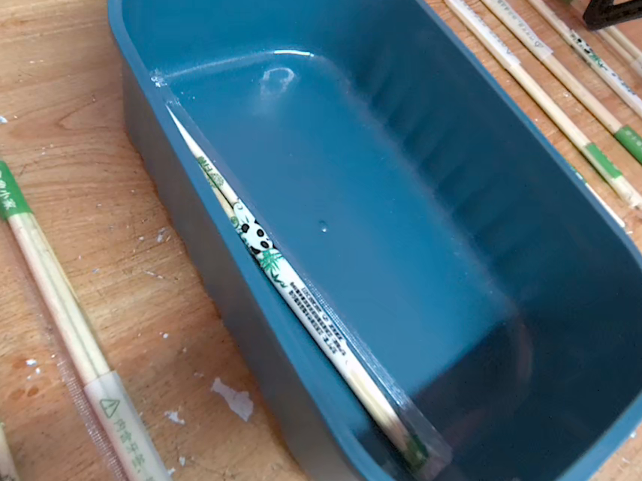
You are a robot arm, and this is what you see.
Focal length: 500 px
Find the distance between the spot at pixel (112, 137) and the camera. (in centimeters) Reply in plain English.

That's 23.0 cm.

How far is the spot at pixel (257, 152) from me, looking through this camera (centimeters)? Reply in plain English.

Its depth is about 25.6 cm.

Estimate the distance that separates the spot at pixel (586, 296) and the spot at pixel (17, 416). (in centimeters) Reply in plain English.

Approximately 24.0 cm.

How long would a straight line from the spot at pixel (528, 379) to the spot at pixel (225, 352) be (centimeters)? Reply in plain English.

About 14.1 cm apart.

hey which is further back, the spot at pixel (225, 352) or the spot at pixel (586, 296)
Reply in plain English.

The more distant is the spot at pixel (586, 296).

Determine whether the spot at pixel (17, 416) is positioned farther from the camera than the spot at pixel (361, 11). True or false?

False

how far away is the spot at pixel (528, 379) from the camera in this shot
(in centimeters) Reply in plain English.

The camera is 25.3 cm from the spot at pixel (528, 379).

